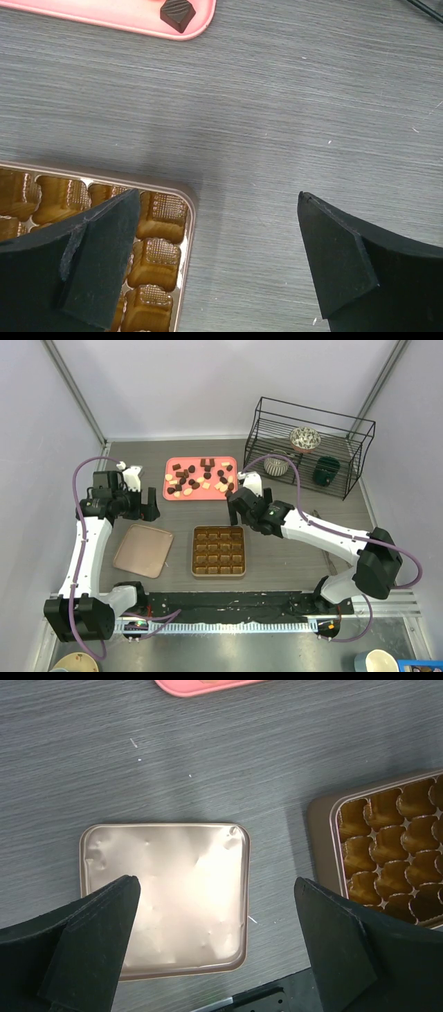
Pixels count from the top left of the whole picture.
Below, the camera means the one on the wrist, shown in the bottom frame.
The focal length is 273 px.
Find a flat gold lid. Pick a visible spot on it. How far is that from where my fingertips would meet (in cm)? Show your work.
Where the fingertips would meet: pixel (215, 880), depth ≈ 14.9 cm
Flat gold lid: pixel (166, 894), depth ≈ 31.6 cm
Ahead = object depth − fingertip depth = 31.6 − 14.9 = 16.7 cm
Right of the fingertips ≈ -6.1 cm
Down from the fingertips ≈ 3.7 cm
Straight-line distance = √(ahead² + right² + down²) = √(16.7² + (-6.1)² + 3.7²) = 18.2 cm
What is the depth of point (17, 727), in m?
0.262
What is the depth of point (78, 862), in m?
0.294
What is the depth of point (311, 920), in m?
0.122
